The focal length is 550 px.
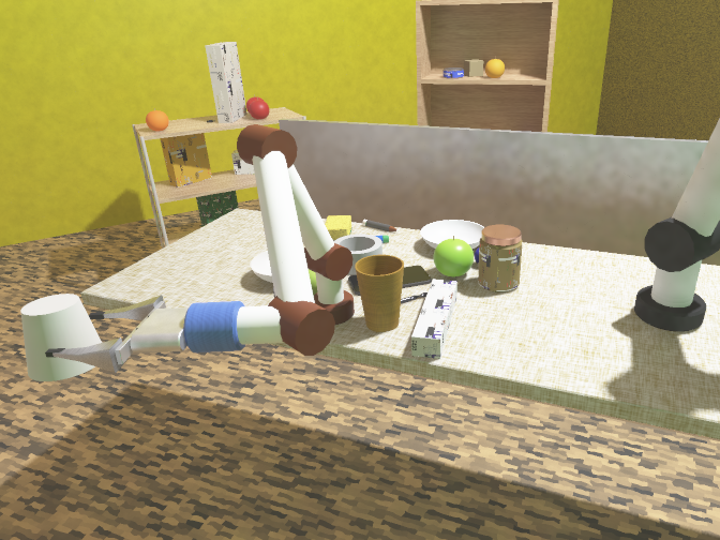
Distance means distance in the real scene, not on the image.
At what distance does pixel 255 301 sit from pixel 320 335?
42.8 cm

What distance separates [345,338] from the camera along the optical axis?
932 millimetres

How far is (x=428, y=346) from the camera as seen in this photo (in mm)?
854

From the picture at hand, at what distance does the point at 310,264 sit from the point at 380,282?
0.444 feet

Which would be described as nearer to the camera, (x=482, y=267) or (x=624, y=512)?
(x=482, y=267)

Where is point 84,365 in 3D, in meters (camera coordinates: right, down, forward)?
(-0.332, 0.116, 0.693)

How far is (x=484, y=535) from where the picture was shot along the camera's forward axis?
1.325 meters

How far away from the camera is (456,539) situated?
4.338ft

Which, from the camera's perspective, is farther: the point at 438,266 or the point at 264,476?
the point at 264,476

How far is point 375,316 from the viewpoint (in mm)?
925

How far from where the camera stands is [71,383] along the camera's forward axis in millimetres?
2024

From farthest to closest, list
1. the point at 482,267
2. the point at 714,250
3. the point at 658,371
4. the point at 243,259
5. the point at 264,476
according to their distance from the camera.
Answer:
the point at 264,476, the point at 243,259, the point at 482,267, the point at 714,250, the point at 658,371

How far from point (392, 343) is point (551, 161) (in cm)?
77.7

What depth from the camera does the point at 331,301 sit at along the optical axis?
96.5 cm

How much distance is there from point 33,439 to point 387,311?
142.1 centimetres

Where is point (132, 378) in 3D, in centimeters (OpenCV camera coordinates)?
(-80.3, 38.6, 202.0)

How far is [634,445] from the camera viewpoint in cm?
154.0
